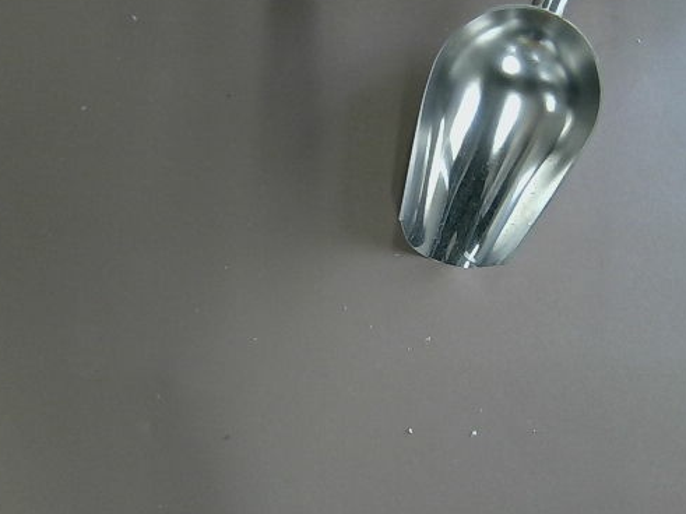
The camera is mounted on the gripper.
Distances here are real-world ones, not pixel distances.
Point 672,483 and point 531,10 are 11.9 inches apart.
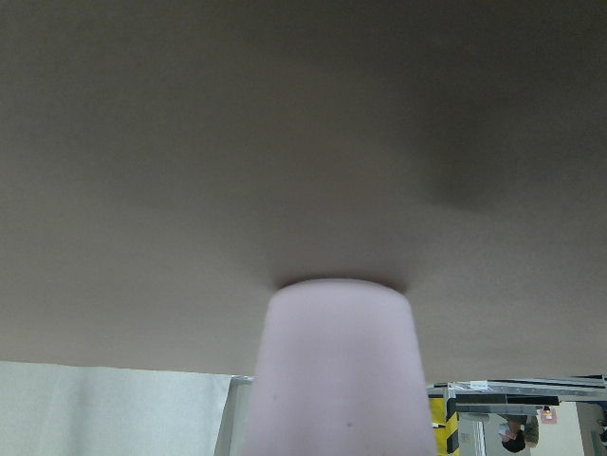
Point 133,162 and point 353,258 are 3.0 inches apart.
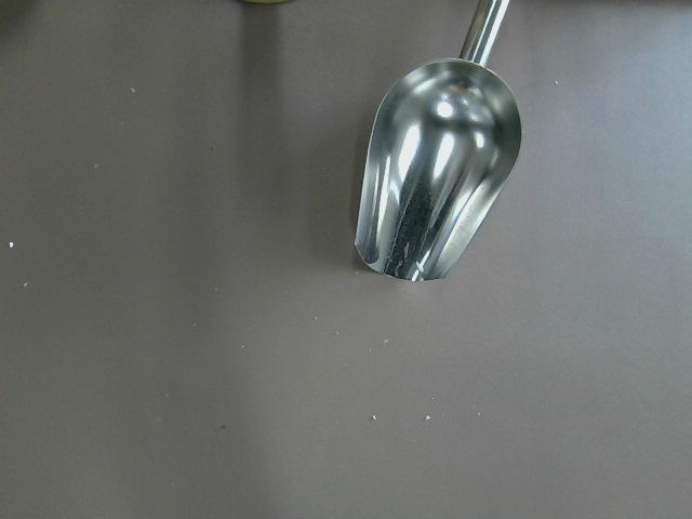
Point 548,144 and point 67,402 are 15.2 inches apart.
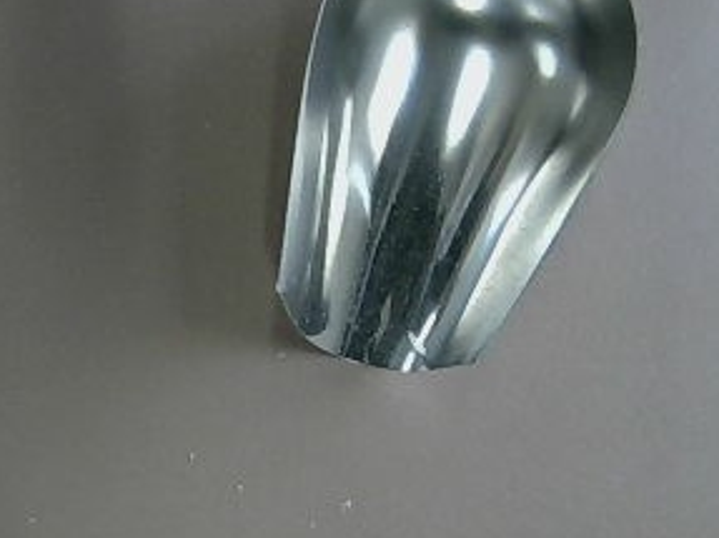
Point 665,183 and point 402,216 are 3.9 inches apart.
